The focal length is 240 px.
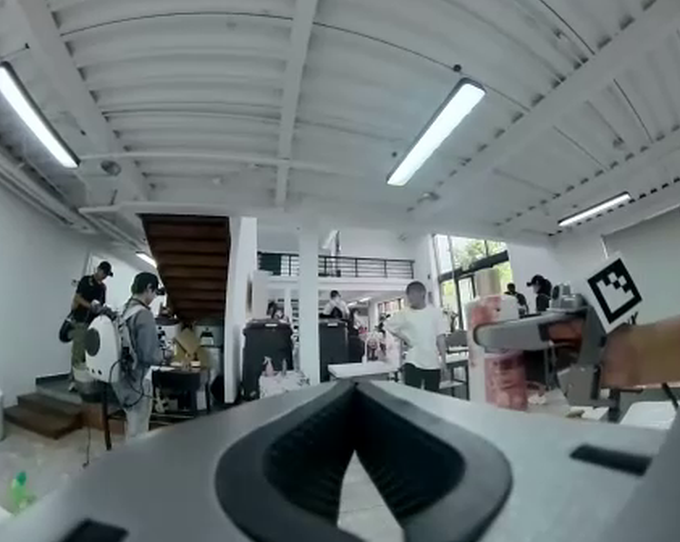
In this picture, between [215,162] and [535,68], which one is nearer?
[535,68]

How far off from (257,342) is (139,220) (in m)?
2.319

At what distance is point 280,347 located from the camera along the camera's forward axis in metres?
2.751

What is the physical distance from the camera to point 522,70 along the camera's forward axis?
3.713ft

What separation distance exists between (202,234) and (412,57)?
3.276 m

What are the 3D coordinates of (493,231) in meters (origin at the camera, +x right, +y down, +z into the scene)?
(2.708, -0.701, 3.807)

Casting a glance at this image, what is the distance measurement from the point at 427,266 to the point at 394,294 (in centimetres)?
96.4

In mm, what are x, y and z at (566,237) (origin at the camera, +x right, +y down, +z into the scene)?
(4639, -674, 3831)

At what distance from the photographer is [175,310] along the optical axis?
400.3 centimetres

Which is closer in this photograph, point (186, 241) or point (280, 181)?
point (280, 181)

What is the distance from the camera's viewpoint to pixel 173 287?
370.7 cm

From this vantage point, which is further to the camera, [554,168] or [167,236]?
[167,236]

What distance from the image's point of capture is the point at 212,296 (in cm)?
400.9

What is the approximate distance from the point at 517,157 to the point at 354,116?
5.929 feet

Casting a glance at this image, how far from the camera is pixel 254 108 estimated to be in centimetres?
163.6

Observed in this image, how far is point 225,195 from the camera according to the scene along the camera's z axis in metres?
2.686

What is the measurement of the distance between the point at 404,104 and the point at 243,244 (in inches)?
100.96

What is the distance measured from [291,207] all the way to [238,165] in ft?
2.721

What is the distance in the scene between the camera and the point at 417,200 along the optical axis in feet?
10.369

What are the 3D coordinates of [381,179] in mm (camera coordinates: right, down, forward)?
(461, -1021, 2580)

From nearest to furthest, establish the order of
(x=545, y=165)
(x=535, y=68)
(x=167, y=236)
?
1. (x=535, y=68)
2. (x=545, y=165)
3. (x=167, y=236)

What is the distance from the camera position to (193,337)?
2.588m

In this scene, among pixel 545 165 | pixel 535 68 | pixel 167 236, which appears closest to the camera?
pixel 535 68
